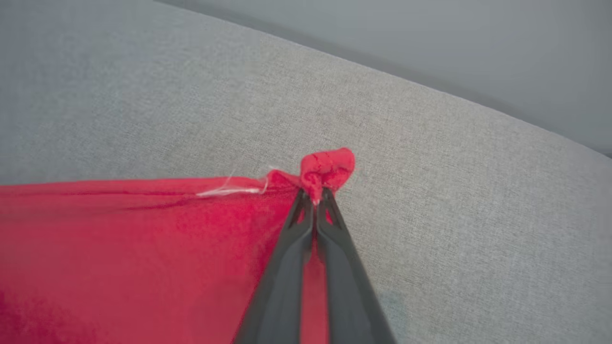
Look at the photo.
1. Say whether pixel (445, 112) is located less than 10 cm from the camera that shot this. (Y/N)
N.
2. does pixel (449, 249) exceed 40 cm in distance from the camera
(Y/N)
N.
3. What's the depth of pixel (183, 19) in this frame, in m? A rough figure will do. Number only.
0.29
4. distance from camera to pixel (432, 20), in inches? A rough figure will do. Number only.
13
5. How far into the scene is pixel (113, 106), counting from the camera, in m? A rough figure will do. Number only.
0.24
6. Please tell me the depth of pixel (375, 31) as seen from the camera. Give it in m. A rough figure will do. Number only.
0.35
